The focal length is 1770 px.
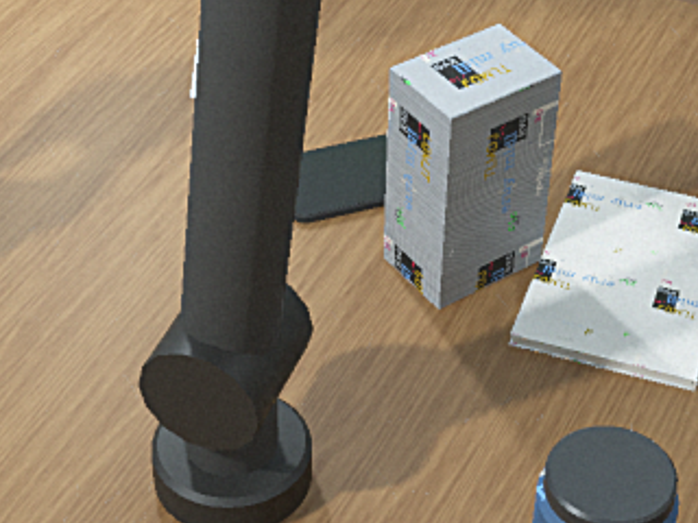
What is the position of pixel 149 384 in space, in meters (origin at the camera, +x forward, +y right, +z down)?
(1.034, -0.116, 0.072)

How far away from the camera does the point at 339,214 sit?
1.32m

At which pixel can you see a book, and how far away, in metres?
[631, 280], 1.259 metres

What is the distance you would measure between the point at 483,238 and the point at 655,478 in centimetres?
33.2

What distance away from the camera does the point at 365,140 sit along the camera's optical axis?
1377 mm

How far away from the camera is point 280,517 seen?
1096mm

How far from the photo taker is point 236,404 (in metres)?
1.01

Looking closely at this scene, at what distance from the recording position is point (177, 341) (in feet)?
3.34

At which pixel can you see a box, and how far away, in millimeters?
(470, 162), 1172 millimeters

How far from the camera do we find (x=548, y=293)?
4.092ft

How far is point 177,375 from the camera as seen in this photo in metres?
1.02

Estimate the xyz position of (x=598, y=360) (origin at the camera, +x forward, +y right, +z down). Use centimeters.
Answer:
(120.6, 17.1, 6.8)

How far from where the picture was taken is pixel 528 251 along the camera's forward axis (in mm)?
1272
